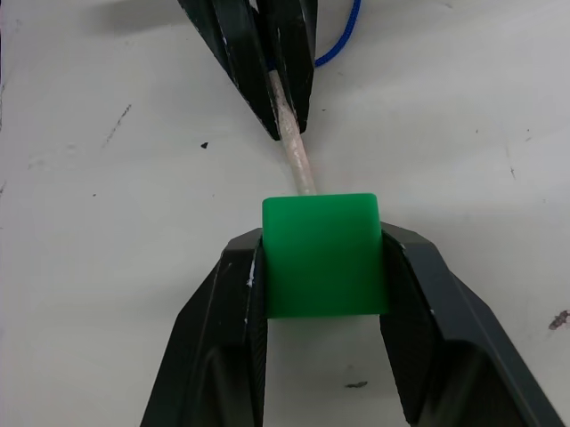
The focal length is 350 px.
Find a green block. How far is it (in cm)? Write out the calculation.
Position in the image: (321, 239)
Opposite edges: (321, 196), (327, 316)
Apparent span = √((327 - 321)² + (316 - 196)²) = 120 px
Physical span ≈ 2.7 cm
Depth = focal length × physical span / apparent span = 350 × 2.7 / 120 = 7.9 cm
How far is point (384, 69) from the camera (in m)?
0.119
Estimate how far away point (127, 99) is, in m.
0.124
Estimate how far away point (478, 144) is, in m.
0.111
